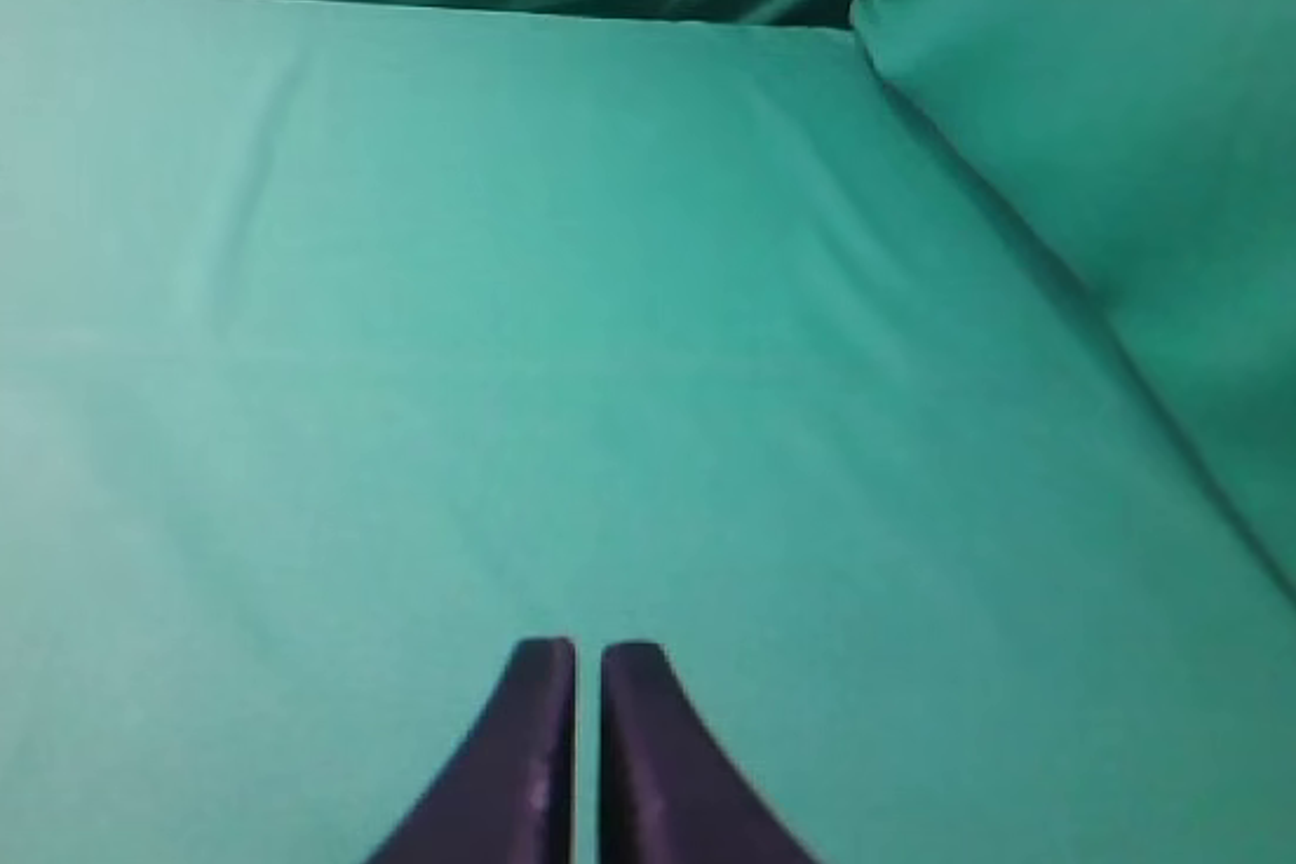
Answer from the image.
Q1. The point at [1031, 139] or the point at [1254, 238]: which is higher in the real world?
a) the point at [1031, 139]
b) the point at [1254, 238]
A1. b

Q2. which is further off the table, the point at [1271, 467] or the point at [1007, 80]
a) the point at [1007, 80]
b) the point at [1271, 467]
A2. a

